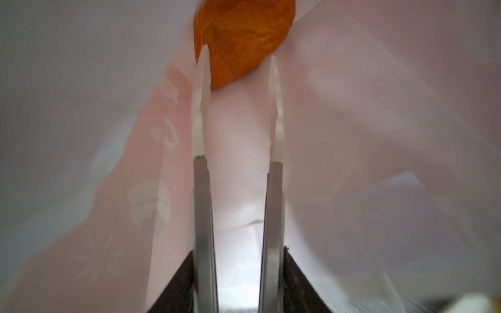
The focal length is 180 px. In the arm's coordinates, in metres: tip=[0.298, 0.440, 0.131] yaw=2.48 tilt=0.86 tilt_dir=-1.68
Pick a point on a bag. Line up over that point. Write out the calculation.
Bag: at (379, 108)
Spot straight below the gripper: (237, 258)
Offset right in the picture ≈ 0.089 m
Offset up in the picture ≈ 0.105 m
Picture right, in the arm's axes = (cos(yaw), sin(yaw)) = (cos(2.48), sin(2.48)) = (-0.789, 0.614)
Picture up, in the arm's axes = (-sin(yaw), cos(yaw)) = (-0.614, -0.789)
Move = offset right * picture right + offset up * picture up = 0.089 * (-0.789, 0.614) + 0.105 * (-0.614, -0.789) = (-0.135, -0.028) m
New position = tip + move = (0.298, 0.440) + (-0.135, -0.028) = (0.163, 0.412) m
Distance to move = sqrt((-0.135)^2 + (-0.028)^2) = 0.138 m
Lined up before moving (within 0.02 m)? 0.138 >= 0.02, so no
